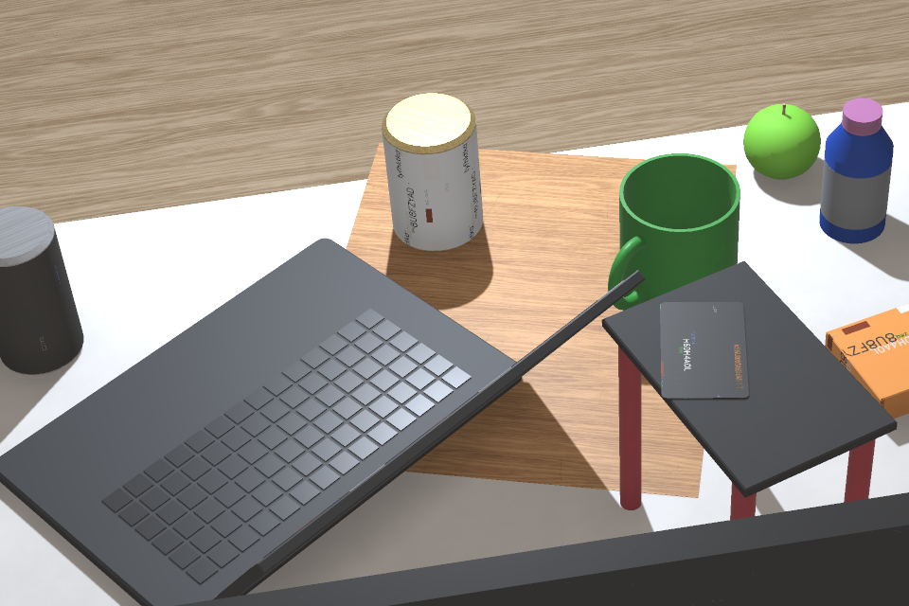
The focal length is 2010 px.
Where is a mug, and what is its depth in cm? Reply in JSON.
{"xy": [675, 205], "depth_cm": 157.3}
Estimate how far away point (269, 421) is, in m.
1.477
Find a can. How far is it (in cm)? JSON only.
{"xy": [433, 171], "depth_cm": 155.4}
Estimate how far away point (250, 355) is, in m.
1.528
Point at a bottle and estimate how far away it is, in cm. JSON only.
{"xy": [856, 174], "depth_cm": 154.4}
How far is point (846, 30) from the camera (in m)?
3.100
